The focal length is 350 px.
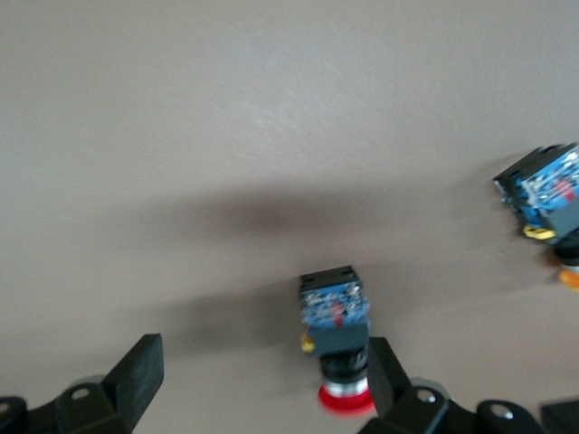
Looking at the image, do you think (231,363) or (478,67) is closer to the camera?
(478,67)

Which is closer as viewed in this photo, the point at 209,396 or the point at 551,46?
the point at 551,46

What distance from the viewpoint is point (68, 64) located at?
0.194m

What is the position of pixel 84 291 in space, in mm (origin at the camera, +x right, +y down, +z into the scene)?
(-129, 46, 217)

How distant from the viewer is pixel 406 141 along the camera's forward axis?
0.204m

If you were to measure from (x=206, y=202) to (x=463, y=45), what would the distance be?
0.565ft

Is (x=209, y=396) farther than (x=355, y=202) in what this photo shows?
Yes

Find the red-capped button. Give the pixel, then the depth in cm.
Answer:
[337,349], 20.0 cm

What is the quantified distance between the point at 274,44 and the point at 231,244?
0.385ft

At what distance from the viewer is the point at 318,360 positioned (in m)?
0.228

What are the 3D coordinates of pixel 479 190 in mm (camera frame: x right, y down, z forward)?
(113, -17, 209)

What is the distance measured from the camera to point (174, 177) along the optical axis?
0.675 feet

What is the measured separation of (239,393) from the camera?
23.1 centimetres

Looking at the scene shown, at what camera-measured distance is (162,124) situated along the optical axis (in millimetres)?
200

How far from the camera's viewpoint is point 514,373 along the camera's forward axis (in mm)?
231

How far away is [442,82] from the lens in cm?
19.9

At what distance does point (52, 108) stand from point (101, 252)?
8.8cm

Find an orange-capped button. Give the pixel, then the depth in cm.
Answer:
(547, 203), 18.5 cm

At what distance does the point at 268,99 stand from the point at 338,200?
71 millimetres
